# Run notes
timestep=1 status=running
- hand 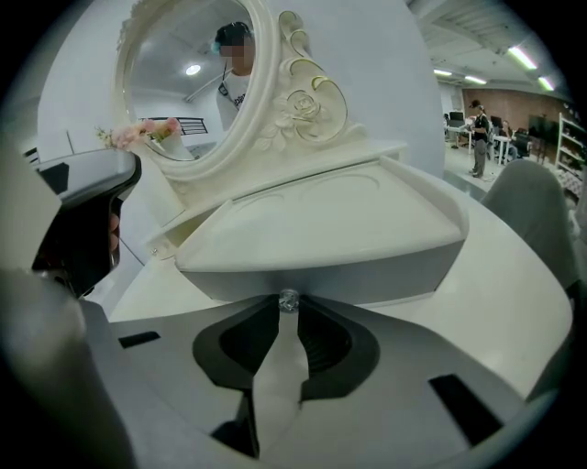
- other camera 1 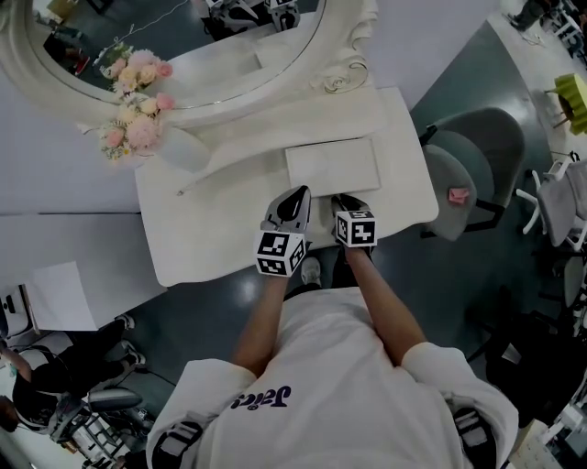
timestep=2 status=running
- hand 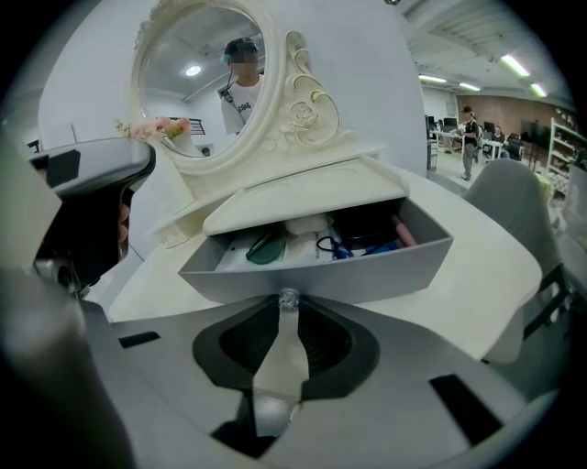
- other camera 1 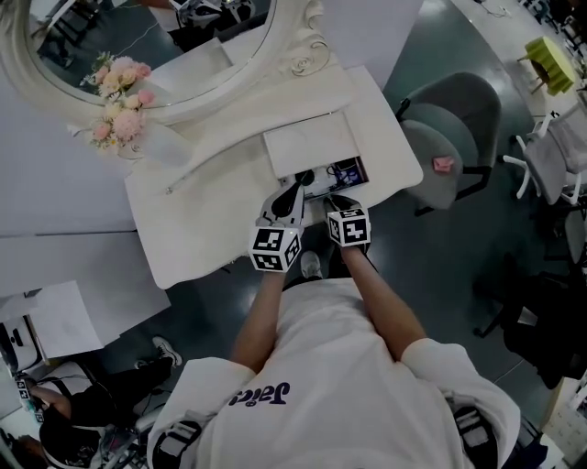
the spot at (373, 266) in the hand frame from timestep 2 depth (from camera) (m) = 0.095
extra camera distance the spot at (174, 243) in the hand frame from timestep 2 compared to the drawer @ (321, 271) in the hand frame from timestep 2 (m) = 0.277
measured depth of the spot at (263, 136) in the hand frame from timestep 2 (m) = 0.315
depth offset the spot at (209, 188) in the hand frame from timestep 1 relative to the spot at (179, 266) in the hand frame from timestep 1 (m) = 0.223
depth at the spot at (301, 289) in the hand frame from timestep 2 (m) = 0.113
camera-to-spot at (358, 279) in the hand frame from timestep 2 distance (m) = 0.102
